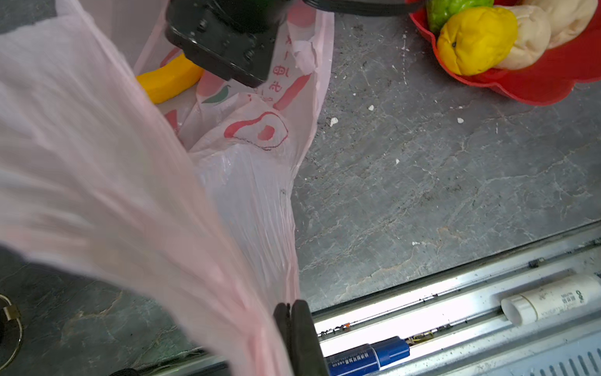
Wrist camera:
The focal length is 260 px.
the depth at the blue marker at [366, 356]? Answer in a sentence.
The blue marker at [366, 356] has a depth from the camera of 27.4 centimetres.

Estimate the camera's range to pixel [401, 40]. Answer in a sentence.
From where the picture was taken, pixel [401, 40] is about 35.3 centimetres away.

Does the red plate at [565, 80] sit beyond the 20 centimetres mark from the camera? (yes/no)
Yes

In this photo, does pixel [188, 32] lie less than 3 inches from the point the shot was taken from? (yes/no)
No

